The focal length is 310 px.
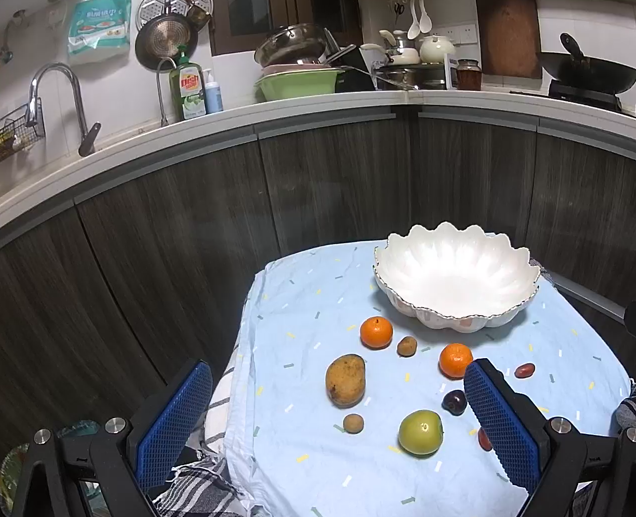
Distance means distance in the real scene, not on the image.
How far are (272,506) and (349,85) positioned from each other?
4.339ft

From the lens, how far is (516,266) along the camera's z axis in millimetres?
458

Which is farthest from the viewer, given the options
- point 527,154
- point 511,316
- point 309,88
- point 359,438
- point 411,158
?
point 309,88

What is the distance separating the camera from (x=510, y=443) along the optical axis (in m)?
0.06

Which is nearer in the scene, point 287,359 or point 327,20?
point 287,359

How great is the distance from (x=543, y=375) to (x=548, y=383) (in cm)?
1.5

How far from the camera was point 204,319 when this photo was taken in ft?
2.22

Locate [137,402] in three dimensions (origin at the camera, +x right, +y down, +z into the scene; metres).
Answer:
(-0.479, 0.365, 0.634)

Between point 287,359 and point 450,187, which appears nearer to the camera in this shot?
point 287,359

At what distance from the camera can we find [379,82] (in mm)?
1197

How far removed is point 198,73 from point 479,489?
46.55 inches

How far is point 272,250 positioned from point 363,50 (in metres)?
1.00

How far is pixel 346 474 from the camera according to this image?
0.840 feet

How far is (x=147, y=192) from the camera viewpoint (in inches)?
20.29

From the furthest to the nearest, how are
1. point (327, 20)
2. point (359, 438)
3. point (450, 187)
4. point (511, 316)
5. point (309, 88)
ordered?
point (327, 20) > point (309, 88) > point (450, 187) > point (511, 316) > point (359, 438)

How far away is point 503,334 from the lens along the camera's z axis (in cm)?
38.6

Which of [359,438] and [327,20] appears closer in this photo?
[359,438]

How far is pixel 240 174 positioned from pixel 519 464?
634mm

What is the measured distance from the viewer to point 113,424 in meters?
0.06

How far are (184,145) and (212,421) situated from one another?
477 millimetres

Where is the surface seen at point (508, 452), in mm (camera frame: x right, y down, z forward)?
(55, 56, 63)

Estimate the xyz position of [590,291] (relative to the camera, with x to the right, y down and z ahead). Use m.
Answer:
(0.594, 0.066, 0.471)

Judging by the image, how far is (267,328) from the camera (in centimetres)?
47.3
